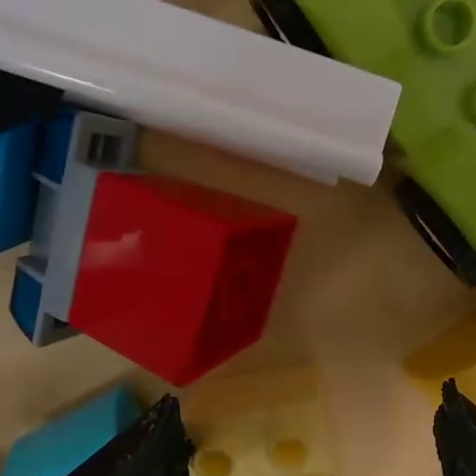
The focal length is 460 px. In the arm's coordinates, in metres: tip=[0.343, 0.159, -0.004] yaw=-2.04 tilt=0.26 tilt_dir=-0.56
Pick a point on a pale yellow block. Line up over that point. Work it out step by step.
Pale yellow block: pixel (257, 468)
Where the gripper would land: (304, 413)
Gap right in the image ~ -0.011 m
Gap up in the image ~ -0.012 m
Image right, in the arm's axes = (cos(yaw), sin(yaw)) = (cos(-2.04), sin(-2.04)) = (-0.452, -0.892)
Image up, in the arm's axes = (-sin(yaw), cos(yaw)) = (0.892, -0.452)
Move = gap right * image right + gap up * image up = -0.011 * (-0.452, -0.892) + (-0.012) * (0.892, -0.452) = (-0.006, 0.015) m
Target = tip + move = (0.343, 0.159) + (-0.006, 0.015) = (0.337, 0.174) m
Distance to move = sqrt((-0.006)**2 + 0.015**2) = 0.016 m
Lined up to begin with (within 0.02 m)? 0.016 < 0.02, so yes
